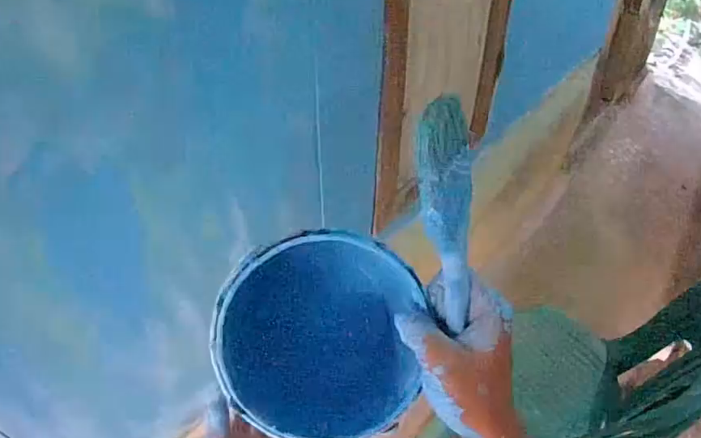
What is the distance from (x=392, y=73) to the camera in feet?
2.403

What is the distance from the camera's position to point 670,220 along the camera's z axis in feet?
7.259

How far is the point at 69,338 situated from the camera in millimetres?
457

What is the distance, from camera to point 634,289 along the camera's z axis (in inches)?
68.91
